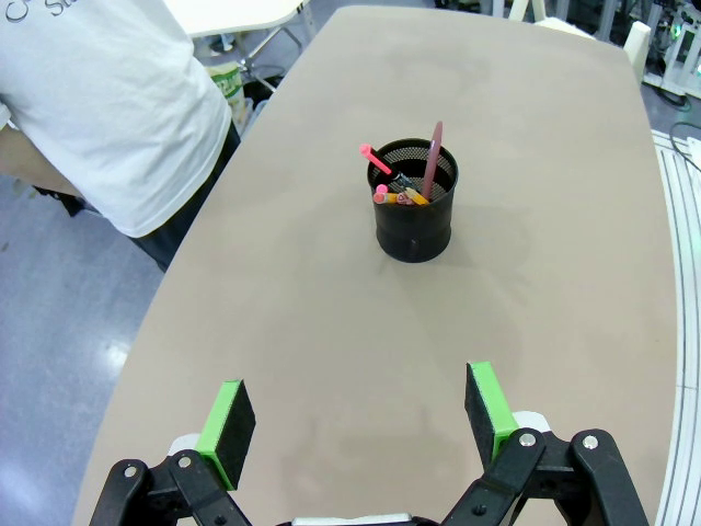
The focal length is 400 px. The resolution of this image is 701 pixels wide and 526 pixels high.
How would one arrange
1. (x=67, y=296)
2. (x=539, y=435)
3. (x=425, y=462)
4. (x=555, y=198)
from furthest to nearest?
(x=67, y=296) > (x=555, y=198) > (x=425, y=462) > (x=539, y=435)

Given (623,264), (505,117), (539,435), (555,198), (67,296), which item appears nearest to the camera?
(539,435)

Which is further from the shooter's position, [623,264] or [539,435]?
[623,264]

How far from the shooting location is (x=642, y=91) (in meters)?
1.654

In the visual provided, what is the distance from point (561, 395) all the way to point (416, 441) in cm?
14.6

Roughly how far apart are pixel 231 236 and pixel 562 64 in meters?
0.601

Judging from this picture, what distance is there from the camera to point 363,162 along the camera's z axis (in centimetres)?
49.4

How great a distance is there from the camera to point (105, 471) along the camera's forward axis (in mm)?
353

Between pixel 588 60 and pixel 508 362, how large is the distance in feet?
1.872

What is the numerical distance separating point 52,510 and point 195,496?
6.568ft

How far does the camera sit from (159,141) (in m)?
0.533

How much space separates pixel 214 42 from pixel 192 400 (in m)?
3.042

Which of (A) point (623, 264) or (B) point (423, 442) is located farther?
(A) point (623, 264)

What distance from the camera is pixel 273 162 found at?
51.7cm

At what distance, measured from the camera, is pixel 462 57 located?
577 millimetres

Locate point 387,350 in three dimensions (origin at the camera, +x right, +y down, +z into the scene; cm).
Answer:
(3.3, 7.4, 38.1)

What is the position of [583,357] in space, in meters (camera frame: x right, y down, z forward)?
(0.229, 0.083, 0.344)

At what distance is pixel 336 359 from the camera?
383 millimetres

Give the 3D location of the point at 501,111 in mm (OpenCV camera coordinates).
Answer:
(211, -232, 508)

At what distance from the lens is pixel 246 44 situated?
243.9cm

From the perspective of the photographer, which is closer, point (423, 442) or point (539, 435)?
point (539, 435)

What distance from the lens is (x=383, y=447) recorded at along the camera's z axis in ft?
1.110

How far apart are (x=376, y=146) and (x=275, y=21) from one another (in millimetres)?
493
